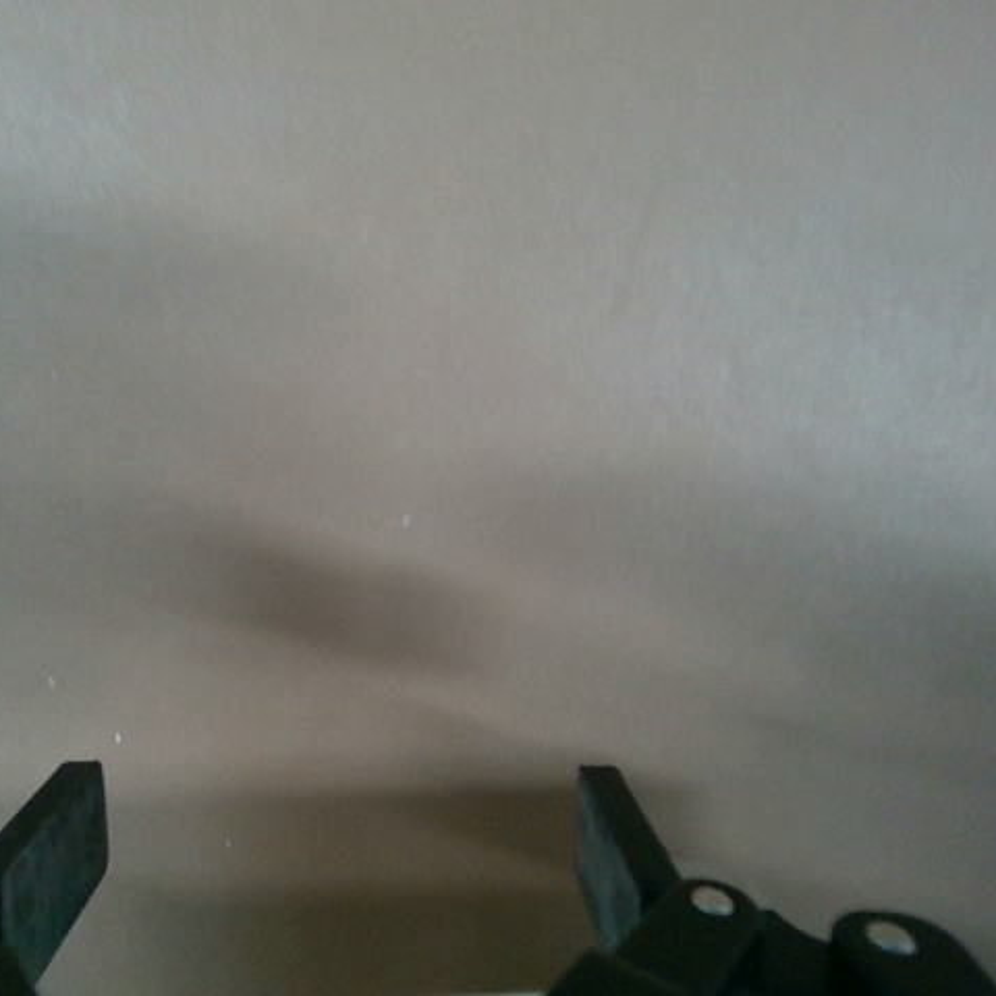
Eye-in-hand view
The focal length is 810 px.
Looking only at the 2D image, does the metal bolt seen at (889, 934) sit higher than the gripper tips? Nope
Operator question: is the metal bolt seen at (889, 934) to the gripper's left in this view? Nope
